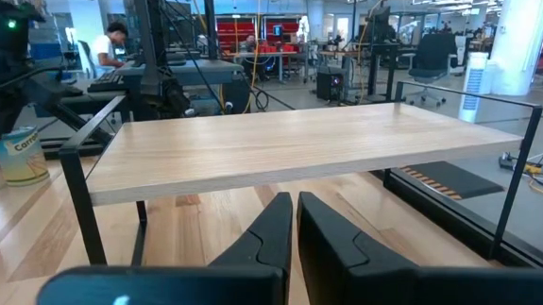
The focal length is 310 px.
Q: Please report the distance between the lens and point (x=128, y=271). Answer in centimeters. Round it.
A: 3 cm
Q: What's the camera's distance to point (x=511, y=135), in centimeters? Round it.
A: 33 cm
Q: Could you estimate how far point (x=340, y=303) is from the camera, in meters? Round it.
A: 0.06 m
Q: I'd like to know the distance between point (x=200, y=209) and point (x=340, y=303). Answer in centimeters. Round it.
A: 44 cm
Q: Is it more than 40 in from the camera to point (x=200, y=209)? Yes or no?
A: no
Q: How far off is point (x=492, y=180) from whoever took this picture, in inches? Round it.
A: 104 in
